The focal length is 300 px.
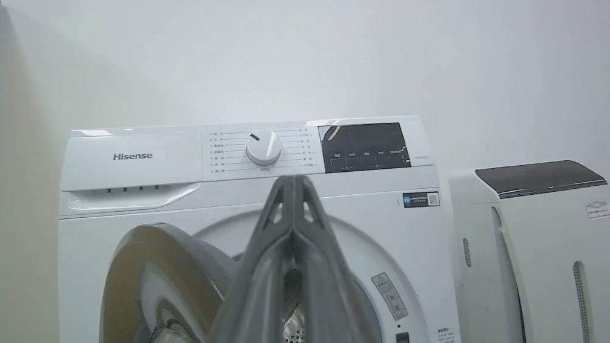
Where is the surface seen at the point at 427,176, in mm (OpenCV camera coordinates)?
(213, 10, 520)

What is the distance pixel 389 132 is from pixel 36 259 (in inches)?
40.97

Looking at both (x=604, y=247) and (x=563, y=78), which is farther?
(x=563, y=78)

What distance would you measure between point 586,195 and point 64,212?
110.0cm

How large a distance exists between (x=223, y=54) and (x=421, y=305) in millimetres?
833

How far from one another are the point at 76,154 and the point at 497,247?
0.91 metres

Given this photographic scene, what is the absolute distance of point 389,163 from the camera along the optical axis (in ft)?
1.69

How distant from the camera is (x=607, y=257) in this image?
0.73 metres

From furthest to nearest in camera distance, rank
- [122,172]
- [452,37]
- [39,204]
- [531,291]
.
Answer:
[452,37], [39,204], [531,291], [122,172]

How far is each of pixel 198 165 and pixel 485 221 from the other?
72.2cm

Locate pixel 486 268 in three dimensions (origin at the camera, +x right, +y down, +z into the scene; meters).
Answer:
(0.480, 0.261, 0.790)

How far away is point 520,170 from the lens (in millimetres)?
771

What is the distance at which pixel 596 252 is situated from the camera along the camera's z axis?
729 millimetres

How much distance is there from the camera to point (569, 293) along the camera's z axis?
71.3cm

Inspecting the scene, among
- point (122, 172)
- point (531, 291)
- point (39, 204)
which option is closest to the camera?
point (122, 172)

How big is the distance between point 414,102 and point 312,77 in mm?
332

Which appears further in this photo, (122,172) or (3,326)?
(3,326)

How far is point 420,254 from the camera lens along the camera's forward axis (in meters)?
0.49

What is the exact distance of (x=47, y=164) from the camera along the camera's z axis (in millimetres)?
819

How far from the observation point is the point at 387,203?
0.50m

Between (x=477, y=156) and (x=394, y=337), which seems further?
(x=477, y=156)

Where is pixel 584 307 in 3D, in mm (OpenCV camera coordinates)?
(701, 343, 723)

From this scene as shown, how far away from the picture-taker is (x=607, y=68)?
3.381ft
